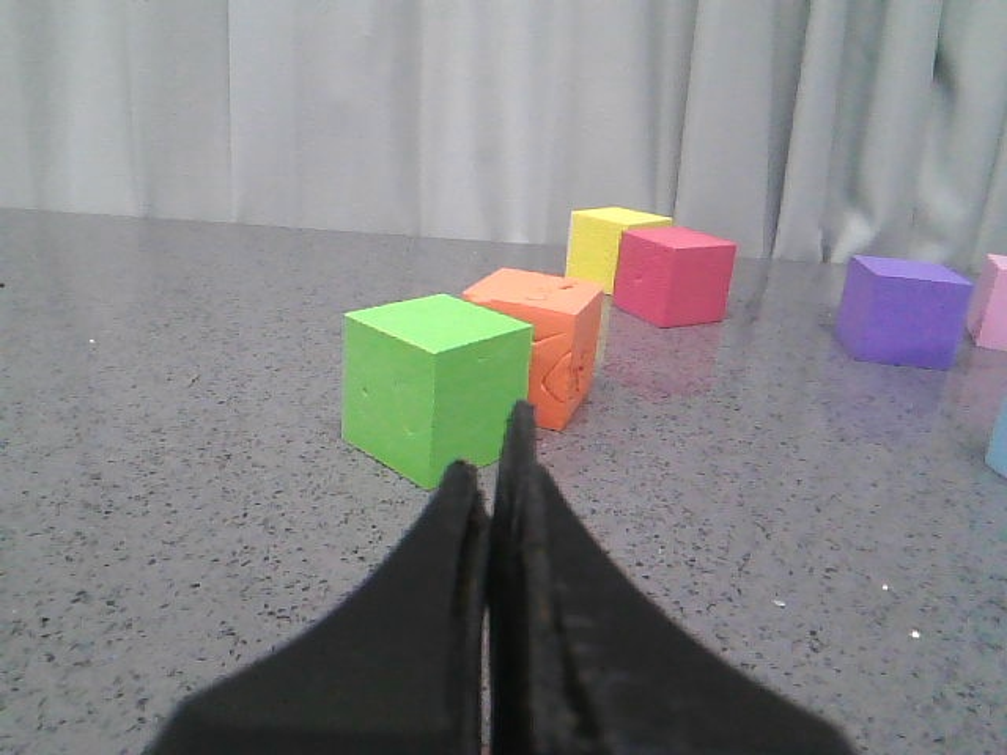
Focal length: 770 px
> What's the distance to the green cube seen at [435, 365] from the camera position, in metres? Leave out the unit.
0.303
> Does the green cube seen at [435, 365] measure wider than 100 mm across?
nope
